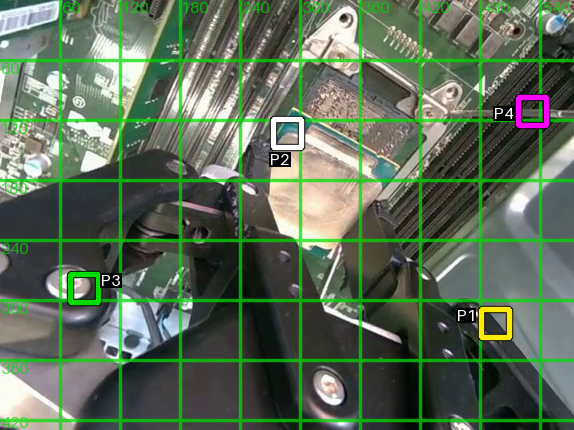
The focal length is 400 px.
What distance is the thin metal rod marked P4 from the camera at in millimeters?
171
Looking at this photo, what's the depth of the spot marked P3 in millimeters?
61
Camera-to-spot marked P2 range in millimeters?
135
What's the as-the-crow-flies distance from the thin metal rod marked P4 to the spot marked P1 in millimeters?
107
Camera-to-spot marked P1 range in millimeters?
111
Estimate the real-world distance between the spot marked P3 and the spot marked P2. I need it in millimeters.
89
